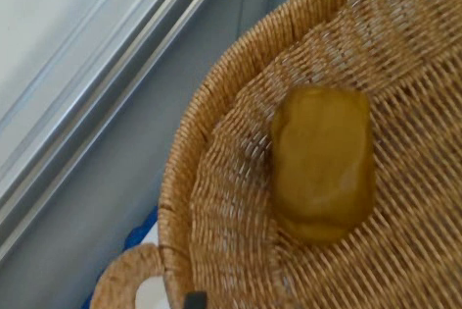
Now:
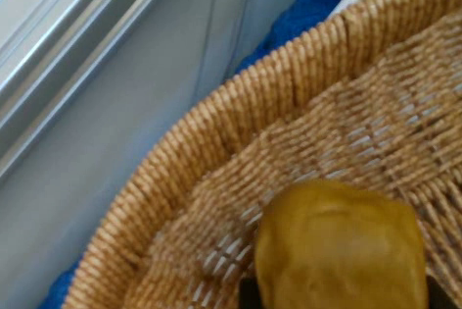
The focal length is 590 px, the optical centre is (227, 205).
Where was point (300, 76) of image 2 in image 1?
[295, 18]
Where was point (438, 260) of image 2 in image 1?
[393, 135]
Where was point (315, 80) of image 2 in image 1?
[304, 21]
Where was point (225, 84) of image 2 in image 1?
[253, 26]
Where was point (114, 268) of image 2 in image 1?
[194, 134]
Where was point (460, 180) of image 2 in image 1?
[404, 86]
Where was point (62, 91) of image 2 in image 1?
[136, 77]
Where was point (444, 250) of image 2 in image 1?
[396, 129]
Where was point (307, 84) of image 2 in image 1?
[300, 24]
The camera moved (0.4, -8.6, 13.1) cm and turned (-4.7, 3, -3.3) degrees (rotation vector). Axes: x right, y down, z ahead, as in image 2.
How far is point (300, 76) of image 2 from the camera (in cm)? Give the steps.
Same point in image 1: (295, 18)
Lens distortion: small
Without the rotation = (295, 18) rotated by (4.7, -3, 3.3) degrees = (278, -32)
Disparity in y = -32 - 76 = -108 px
Pixels from centre = -32 - 205 = -237 px
Depth = (focal length * move down - pixels from centre * move ahead) / disparity = (590 * (-8.6) - (-237) * 13.1) / (-108) = (-5074 - (-3104.7)) / (-108) = -1969.3 / (-108) = 18.2 cm
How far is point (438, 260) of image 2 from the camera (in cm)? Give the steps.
Same point in image 1: (393, 135)
Lens distortion: small
Without the rotation = (393, 135) rotated by (4.7, -3, 3.3) degrees = (367, 95)
Disparity in y = 95 - 260 = -165 px
Pixels from centre = 95 - 205 = -110 px
Depth = (focal length * move down - pixels from centre * move ahead) / disparity = (590 * (-8.6) - (-110) * 13.1) / (-165) = (-5074 - (-1441)) / (-165) = -3633 / (-165) = 22.0 cm
